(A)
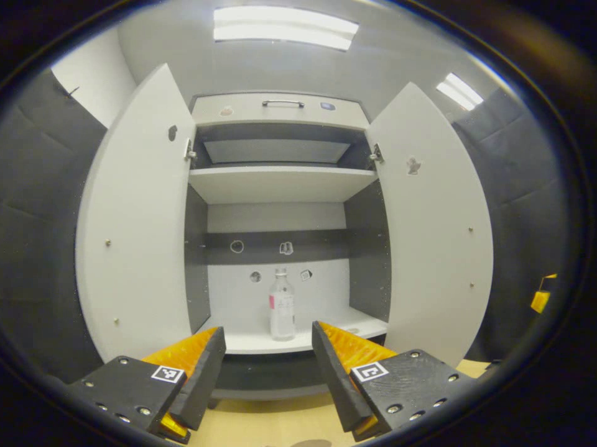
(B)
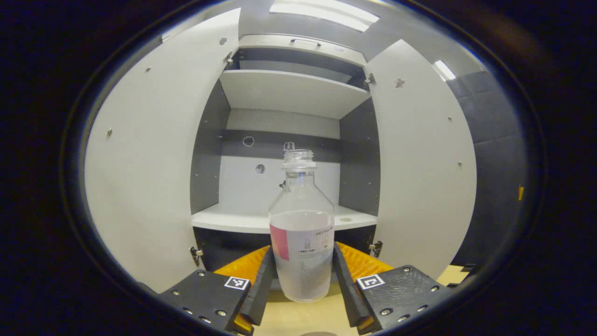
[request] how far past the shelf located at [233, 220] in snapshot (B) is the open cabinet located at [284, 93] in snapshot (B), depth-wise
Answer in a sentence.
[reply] My estimate is 14.9 centimeters.
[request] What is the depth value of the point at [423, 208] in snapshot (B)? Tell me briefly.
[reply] About 21.2 centimeters from the camera.
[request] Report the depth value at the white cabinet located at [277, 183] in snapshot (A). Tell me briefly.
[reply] About 53.1 centimeters from the camera.
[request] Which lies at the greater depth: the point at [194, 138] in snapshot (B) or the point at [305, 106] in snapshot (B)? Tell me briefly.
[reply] The point at [305, 106] in snapshot (B), by depth.
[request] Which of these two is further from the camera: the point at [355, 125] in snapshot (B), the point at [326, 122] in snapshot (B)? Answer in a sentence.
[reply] The point at [326, 122] in snapshot (B) is the more distant one.
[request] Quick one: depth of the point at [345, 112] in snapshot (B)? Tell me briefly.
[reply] Close to 58.2 centimeters.
